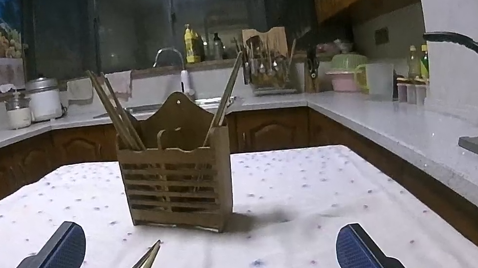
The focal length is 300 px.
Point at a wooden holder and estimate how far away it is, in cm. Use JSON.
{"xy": [176, 182], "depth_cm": 37.3}
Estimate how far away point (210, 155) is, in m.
0.353
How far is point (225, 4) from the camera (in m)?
2.106
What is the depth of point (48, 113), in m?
1.733
